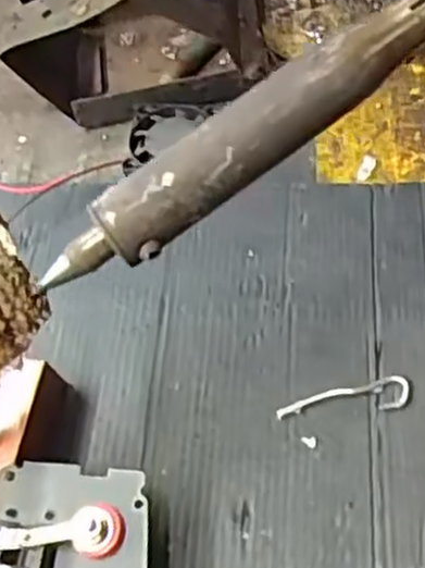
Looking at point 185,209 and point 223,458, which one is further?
point 223,458

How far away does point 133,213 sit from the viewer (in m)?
0.190

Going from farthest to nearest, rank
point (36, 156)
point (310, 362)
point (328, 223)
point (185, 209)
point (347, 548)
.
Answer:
1. point (36, 156)
2. point (328, 223)
3. point (310, 362)
4. point (347, 548)
5. point (185, 209)

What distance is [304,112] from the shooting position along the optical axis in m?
0.191

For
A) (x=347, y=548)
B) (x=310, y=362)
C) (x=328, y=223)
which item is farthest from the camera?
(x=328, y=223)

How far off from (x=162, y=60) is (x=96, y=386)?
0.564 ft

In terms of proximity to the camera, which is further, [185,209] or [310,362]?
[310,362]

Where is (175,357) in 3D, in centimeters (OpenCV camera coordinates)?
(-1.4, 2.8, 29.7)

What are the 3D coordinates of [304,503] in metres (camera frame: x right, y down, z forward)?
(0.031, 0.073, 0.262)

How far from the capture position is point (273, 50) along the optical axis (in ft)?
1.160

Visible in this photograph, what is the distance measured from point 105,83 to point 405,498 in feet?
0.781

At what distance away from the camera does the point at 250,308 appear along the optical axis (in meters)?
0.300

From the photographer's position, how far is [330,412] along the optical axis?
0.898 ft

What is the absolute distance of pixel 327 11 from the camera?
358 mm

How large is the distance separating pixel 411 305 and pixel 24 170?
0.190 m

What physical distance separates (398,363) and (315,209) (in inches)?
3.01

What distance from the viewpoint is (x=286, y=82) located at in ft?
0.626

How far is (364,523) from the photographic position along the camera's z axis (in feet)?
0.836

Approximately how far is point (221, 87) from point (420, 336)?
15.1 cm

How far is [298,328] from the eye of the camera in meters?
0.292

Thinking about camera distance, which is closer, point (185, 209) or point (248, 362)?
point (185, 209)

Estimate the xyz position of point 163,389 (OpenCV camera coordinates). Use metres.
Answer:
(-0.018, 0.039, 0.293)

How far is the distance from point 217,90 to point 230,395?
0.148m
